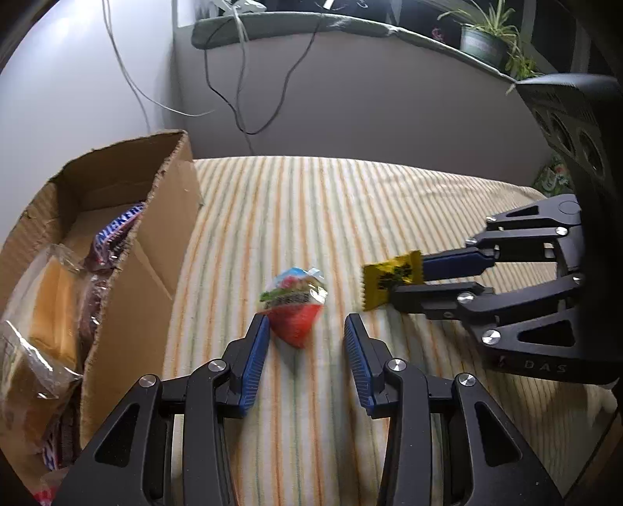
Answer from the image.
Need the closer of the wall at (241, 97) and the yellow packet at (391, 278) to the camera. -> The yellow packet sits closer.
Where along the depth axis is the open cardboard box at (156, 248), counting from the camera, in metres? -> About 0.102 metres from the camera.
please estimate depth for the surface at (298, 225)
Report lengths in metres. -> It's roughly 0.174 metres from the lens.
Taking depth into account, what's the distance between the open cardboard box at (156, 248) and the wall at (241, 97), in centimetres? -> Roughly 49.5 centimetres in a straight line.
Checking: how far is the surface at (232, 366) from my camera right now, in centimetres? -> About 8.0 centimetres from the camera.
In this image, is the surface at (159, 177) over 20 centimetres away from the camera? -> No.
